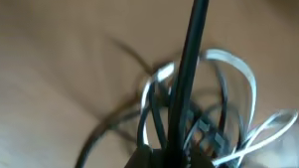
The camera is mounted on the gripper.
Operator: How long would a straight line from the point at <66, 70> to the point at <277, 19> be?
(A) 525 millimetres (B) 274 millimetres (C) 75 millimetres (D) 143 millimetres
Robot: B
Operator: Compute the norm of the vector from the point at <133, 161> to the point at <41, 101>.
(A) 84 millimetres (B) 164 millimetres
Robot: B
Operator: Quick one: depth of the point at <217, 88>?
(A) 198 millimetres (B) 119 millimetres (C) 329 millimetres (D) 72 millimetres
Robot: C
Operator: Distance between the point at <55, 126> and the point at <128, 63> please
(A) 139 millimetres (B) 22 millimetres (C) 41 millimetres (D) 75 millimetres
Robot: D
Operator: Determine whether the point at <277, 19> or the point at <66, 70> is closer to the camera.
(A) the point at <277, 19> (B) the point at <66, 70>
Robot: B
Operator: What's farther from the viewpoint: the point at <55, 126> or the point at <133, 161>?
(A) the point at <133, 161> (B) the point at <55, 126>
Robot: B
